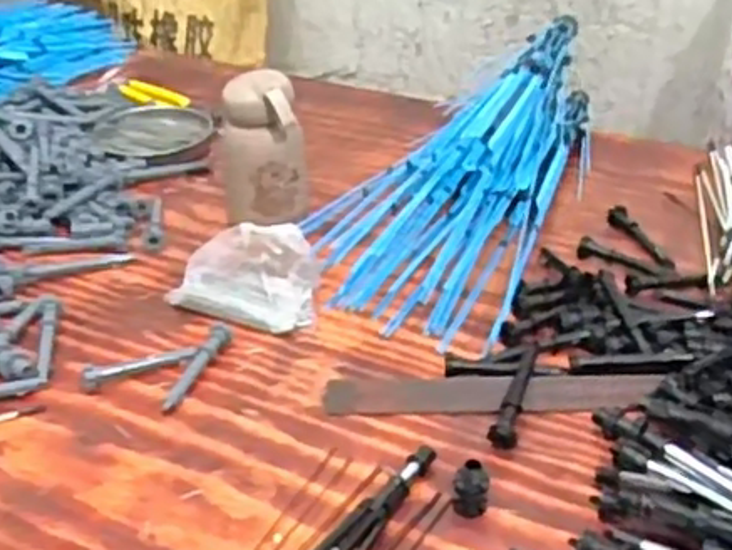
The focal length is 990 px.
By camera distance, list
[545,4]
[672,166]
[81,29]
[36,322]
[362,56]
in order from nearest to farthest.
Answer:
[36,322] → [672,166] → [81,29] → [545,4] → [362,56]

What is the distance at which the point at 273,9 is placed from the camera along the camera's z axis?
2127 mm

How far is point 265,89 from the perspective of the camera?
88.7 cm

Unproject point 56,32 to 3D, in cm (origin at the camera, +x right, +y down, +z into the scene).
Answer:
(-41.5, -32.4, 133.4)

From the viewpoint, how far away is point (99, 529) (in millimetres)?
650

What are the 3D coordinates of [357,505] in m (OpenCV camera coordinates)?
(-0.005, 0.151, 0.650)

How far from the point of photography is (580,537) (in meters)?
0.612

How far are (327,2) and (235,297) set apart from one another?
135.1cm

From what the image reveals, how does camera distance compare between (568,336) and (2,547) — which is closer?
(2,547)

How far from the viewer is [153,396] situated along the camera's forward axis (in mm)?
758

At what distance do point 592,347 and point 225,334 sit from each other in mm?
292

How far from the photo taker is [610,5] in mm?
1762

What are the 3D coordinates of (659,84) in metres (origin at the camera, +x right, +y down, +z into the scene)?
(0.532, -0.345, 1.795)

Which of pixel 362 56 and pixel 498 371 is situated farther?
pixel 362 56

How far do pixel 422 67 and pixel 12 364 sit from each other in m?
1.397

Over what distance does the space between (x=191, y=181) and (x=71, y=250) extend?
168 millimetres

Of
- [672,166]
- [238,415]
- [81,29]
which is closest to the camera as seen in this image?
[238,415]

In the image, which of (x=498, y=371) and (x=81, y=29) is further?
(x=81, y=29)

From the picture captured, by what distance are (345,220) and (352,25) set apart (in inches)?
47.70

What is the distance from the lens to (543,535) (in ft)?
2.065

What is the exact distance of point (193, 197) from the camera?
1013 mm

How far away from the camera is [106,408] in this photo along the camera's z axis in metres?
0.749

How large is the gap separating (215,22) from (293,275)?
1.176 meters
